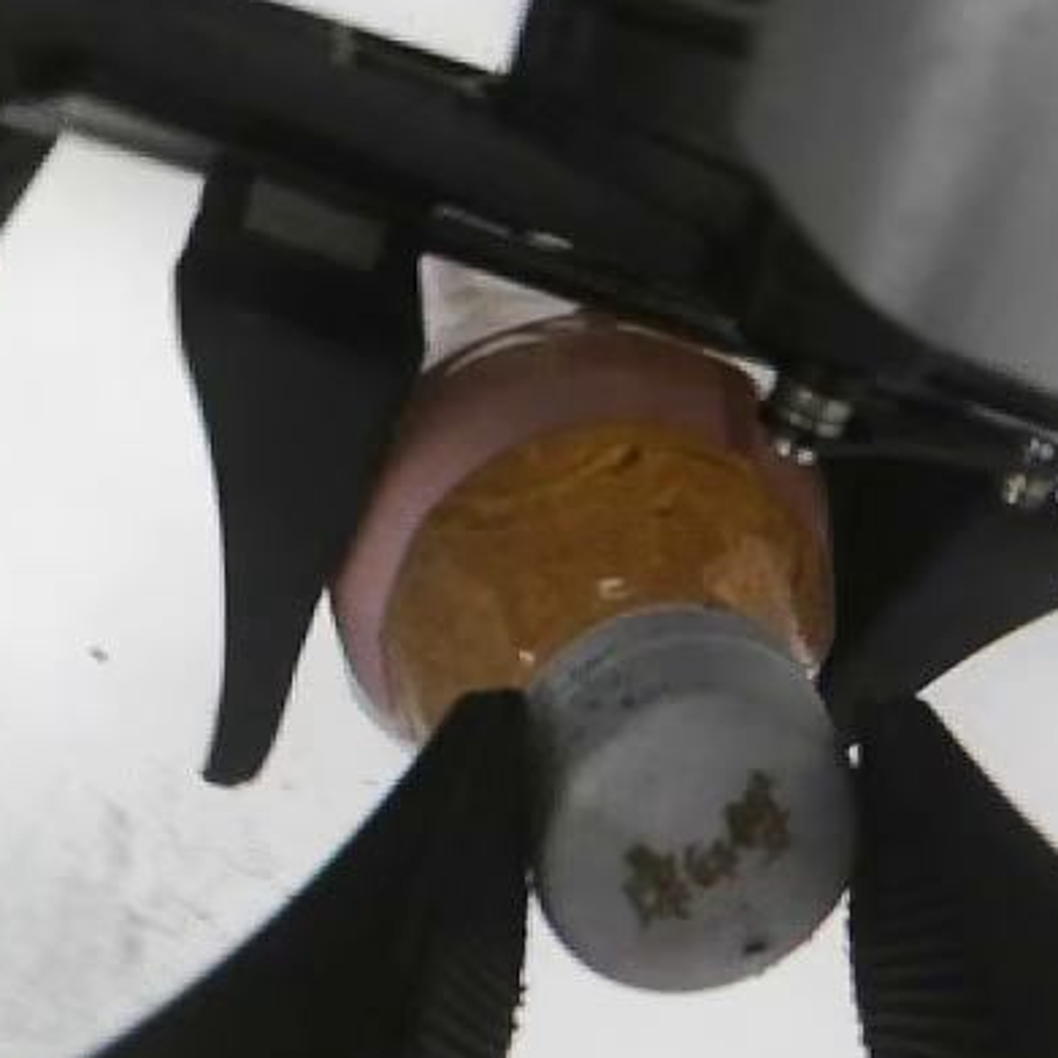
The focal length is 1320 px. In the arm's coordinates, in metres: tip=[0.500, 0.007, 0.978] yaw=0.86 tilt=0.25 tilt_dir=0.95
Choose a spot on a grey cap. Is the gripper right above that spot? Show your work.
Grey cap: pixel (694, 856)
Going straight down, the gripper lands at: (699, 803)
Offset right in the picture ≈ -0.004 m
Offset up in the picture ≈ 0.003 m
Picture right, in the arm's axes = (cos(yaw), sin(yaw)) = (cos(0.86), sin(0.86)) = (0.652, 0.758)
Picture up, in the arm's axes = (-sin(yaw), cos(yaw)) = (-0.758, 0.652)
Move = offset right * picture right + offset up * picture up = -0.004 * (0.652, 0.758) + 0.003 * (-0.758, 0.652) = (-0.005, -0.001) m
Target = tip + move = (0.500, 0.007) + (-0.005, -0.001) = (0.495, 0.006) m
Distance to move = sqrt((-0.005)^2 + (-0.001)^2) = 0.005 m
Lined up (within 0.02 m)? 0.005 < 0.02, so yes
